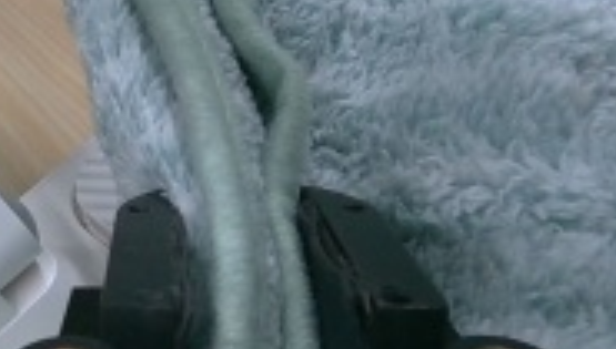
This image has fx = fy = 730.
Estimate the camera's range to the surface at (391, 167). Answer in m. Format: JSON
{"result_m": 0.107}
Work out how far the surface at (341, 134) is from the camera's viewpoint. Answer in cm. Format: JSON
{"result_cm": 11.2}
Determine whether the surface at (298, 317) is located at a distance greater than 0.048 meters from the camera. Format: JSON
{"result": true}
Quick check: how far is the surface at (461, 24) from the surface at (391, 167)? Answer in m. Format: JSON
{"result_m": 0.024}
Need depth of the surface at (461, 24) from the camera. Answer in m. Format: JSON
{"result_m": 0.112}
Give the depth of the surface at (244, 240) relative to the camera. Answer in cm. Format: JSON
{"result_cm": 8.9}
